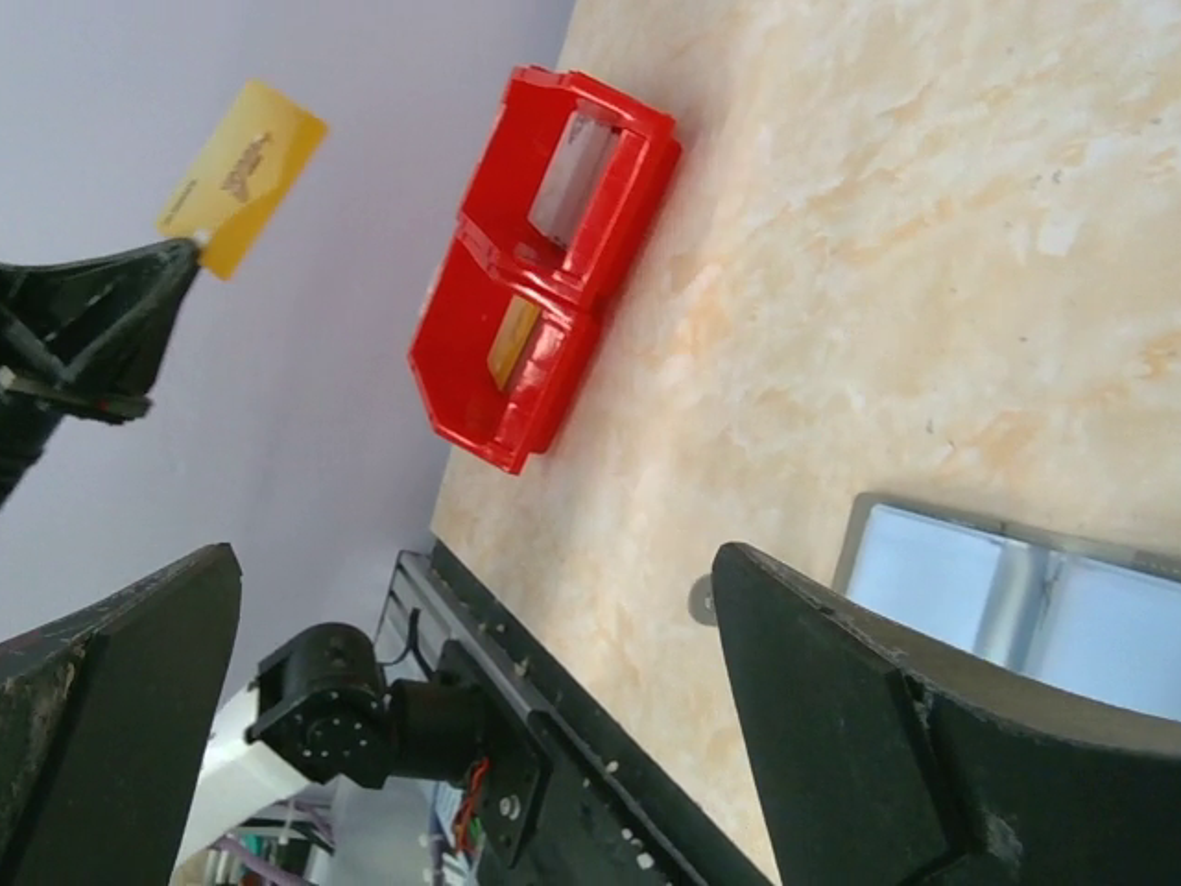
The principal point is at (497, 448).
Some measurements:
<question>What is the 3D position of the yellow card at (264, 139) relative to the camera, given as x, y, z in m with axes x right, y down, z forward?</question>
<answer>(-0.106, -0.140, 0.361)</answer>
